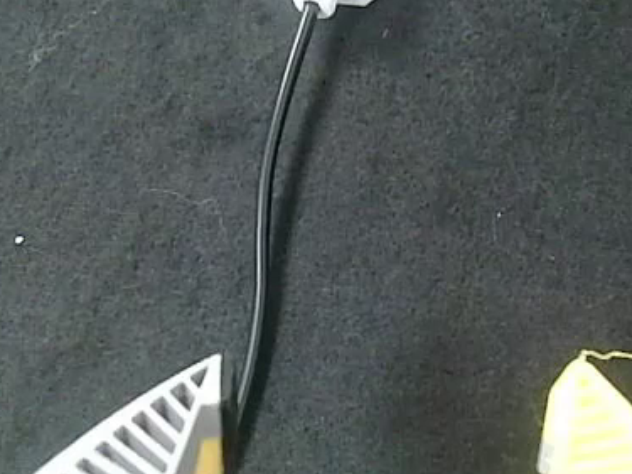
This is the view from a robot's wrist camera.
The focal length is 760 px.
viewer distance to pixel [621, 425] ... 111 mm
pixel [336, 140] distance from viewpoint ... 189 mm
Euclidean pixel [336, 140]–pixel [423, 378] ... 61 mm
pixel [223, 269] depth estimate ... 187 mm
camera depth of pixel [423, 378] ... 172 mm
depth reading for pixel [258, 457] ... 175 mm
